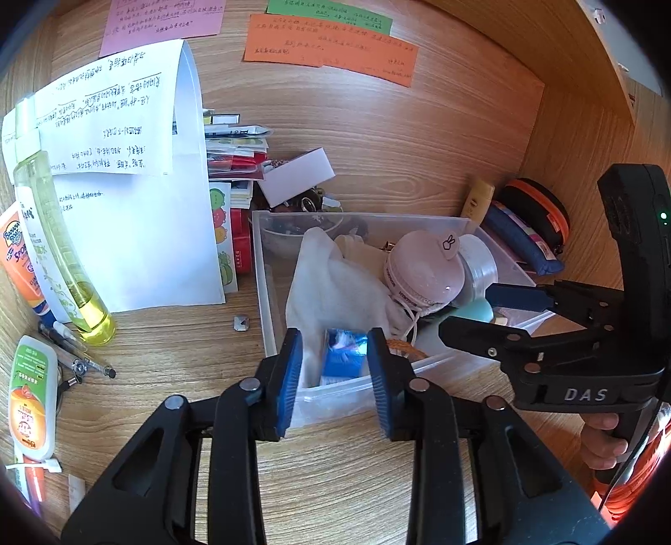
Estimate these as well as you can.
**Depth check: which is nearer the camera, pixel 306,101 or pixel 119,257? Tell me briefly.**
Pixel 119,257, by the look of it.

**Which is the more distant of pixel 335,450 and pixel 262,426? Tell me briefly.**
Pixel 335,450, I'd say.

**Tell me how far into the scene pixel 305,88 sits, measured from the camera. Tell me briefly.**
Its depth is about 23.7 cm.

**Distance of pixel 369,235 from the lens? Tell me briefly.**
The depth is 26.3 cm.

